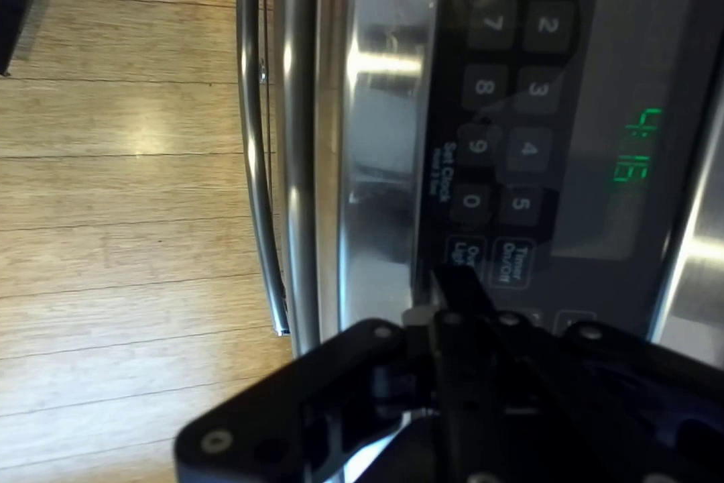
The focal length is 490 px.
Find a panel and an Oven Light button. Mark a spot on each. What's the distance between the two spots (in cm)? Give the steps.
Panel: pixel (533, 201), depth ~ 17.0 cm
Oven Light button: pixel (466, 250), depth ~ 17.5 cm
Offset across the image ~ 2.8 cm
Depth offset = 17.5 - 17.0 = 0.5 cm
Distance = sqrt(offset across the image**2 + depth offset**2) = sqrt(2.8**2 + 0.5**2) = 2.8 cm
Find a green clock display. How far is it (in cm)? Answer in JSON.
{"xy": [637, 144], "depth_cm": 16.5}
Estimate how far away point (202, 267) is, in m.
1.078
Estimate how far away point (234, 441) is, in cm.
8.5
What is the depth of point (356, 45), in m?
0.151
